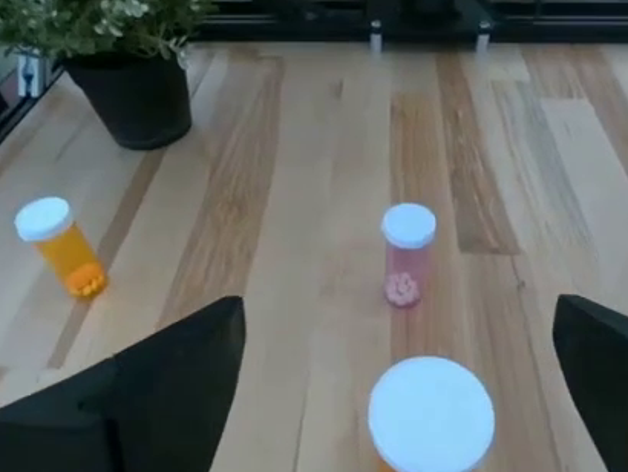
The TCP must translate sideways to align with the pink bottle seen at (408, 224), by 1.7 cm to the right.
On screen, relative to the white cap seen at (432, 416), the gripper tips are higher.
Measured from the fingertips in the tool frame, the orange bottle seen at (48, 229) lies 17.0 cm to the left, 3.2 cm down and 14.5 cm forward.
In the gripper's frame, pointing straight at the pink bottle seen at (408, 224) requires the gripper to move down.
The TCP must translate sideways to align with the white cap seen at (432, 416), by 1.8 cm to the right.
